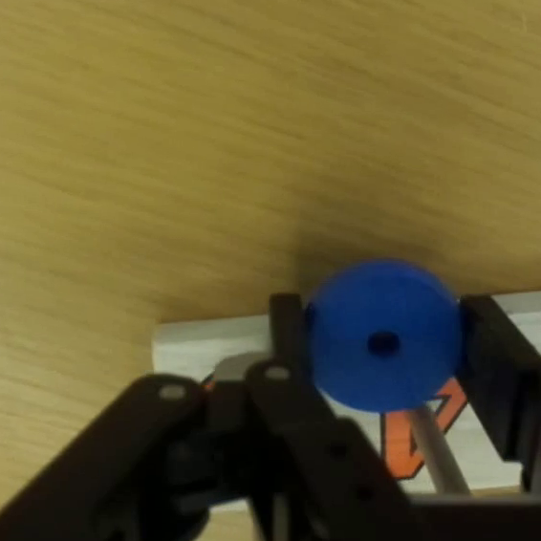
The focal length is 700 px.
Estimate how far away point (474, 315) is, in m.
0.156
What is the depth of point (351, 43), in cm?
15.8
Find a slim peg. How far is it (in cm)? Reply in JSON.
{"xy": [438, 455], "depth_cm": 15.6}
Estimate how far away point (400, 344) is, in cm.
16.0
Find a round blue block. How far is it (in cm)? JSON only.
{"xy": [386, 312], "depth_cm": 15.8}
